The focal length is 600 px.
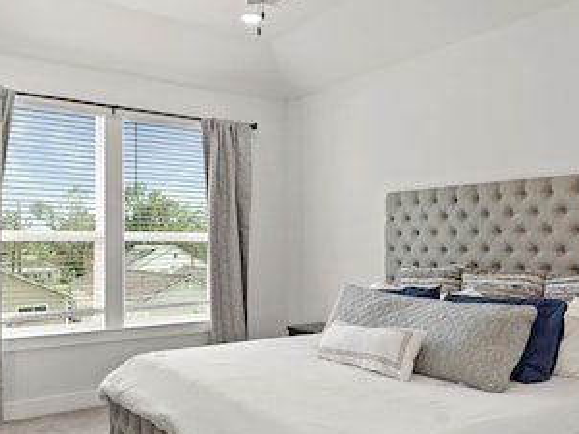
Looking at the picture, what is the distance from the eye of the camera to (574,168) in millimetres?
3409

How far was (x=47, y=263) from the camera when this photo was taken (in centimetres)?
444

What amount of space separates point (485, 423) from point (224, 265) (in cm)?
340

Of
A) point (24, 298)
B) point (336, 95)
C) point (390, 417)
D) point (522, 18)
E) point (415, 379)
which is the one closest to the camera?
point (390, 417)

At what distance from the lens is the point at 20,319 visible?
14.2ft

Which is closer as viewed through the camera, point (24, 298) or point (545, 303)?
point (545, 303)

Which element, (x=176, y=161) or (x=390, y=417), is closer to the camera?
(x=390, y=417)

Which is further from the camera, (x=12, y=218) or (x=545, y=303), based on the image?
(x=12, y=218)

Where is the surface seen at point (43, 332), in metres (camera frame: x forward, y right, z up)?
(4.35, -1.80, -0.85)

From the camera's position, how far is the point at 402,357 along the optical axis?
2.61m

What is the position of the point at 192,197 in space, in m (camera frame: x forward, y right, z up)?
(5.15, -0.83, 0.16)

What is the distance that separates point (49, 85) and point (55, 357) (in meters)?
2.00

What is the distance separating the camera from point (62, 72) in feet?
14.8

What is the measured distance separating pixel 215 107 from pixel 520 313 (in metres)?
3.41

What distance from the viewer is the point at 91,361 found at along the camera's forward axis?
453cm

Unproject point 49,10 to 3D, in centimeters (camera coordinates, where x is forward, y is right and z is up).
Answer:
(403, -158, 135)

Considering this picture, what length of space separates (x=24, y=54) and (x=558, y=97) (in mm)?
3567

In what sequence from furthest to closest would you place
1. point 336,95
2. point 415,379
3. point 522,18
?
1. point 336,95
2. point 522,18
3. point 415,379

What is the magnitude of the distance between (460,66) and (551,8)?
676 millimetres

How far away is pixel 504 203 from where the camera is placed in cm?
366

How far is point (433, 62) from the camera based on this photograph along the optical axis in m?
4.27

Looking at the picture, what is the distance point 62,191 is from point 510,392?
347 cm

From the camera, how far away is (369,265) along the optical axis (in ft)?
15.6
